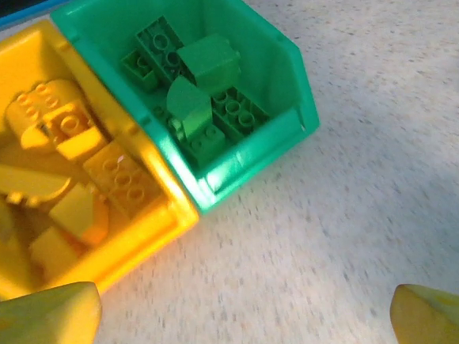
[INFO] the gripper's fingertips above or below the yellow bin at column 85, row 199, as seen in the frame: below
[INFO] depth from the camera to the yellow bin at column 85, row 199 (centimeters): 22
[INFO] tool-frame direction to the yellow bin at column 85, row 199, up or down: down
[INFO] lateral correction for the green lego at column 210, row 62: left
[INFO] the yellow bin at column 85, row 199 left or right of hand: left
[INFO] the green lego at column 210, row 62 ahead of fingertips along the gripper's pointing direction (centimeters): 19
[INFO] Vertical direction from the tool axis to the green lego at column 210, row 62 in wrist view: up
